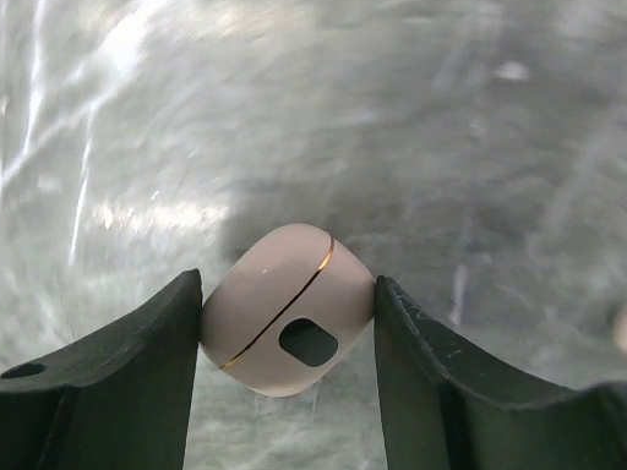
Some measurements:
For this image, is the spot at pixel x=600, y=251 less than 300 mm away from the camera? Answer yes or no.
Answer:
Yes.
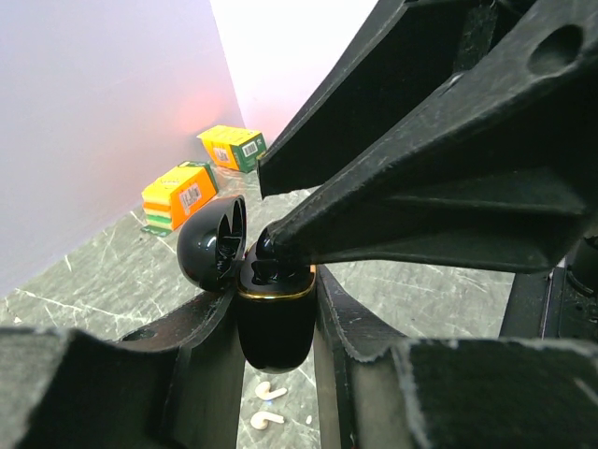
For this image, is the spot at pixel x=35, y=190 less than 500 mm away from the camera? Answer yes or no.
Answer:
No.
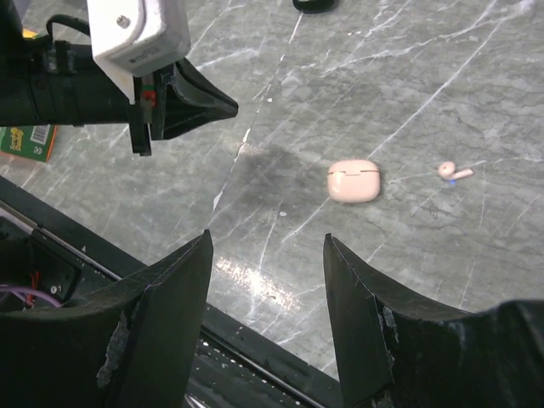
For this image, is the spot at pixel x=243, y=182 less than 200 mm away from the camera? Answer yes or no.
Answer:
No.
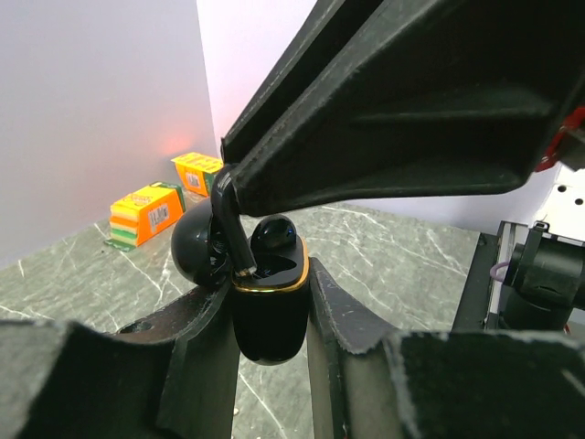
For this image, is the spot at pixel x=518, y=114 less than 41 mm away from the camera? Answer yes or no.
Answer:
No.
